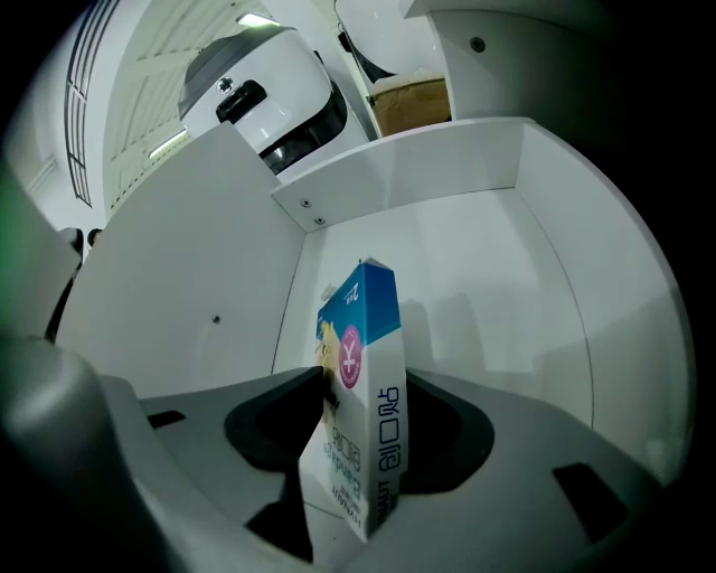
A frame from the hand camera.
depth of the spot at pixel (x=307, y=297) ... 7.4 in
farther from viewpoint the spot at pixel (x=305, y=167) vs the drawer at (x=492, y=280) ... The spot at pixel (x=305, y=167)
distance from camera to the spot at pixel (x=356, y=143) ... 19.4 in
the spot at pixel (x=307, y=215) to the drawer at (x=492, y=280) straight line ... 8.8 in
